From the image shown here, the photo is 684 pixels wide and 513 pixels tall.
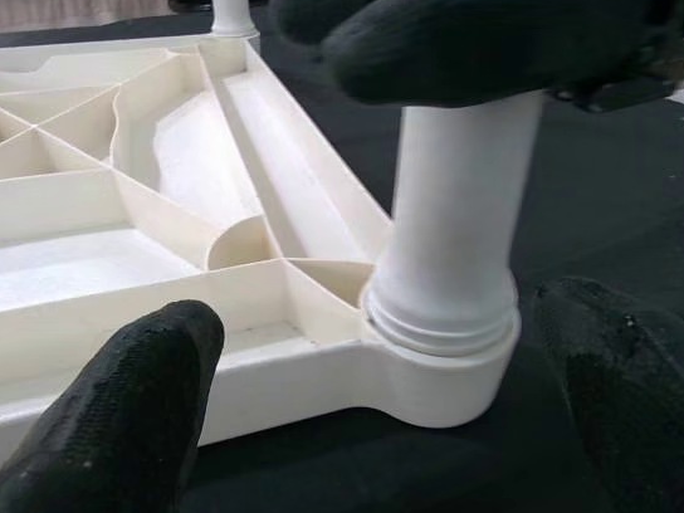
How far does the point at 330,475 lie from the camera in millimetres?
166

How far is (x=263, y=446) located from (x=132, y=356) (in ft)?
0.369

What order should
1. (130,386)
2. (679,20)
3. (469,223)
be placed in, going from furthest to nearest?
(469,223) > (679,20) > (130,386)

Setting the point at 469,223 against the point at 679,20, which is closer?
the point at 679,20

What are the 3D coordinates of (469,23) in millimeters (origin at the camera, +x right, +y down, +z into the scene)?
(20, -37, 80)

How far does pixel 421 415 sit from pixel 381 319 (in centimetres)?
3.8

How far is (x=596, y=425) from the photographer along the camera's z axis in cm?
7.7

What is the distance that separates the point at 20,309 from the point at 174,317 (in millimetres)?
100

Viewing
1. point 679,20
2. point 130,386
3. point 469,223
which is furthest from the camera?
point 469,223

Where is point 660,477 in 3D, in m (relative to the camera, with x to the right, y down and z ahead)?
(0.040, 0.028, 0.064)

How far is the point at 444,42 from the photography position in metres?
0.081

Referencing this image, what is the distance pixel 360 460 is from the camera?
0.171 meters

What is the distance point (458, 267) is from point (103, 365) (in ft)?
0.346

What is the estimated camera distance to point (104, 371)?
0.069 meters

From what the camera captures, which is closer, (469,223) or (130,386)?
(130,386)

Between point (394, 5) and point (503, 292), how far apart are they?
0.105 meters

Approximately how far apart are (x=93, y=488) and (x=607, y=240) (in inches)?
11.95

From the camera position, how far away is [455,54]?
3.26 inches

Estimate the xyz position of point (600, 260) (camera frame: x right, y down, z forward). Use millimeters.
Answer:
(143, 3, 280)

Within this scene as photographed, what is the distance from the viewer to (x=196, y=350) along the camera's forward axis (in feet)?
0.283

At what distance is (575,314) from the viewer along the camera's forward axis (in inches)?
3.34

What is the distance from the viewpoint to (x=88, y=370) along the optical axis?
0.235 ft
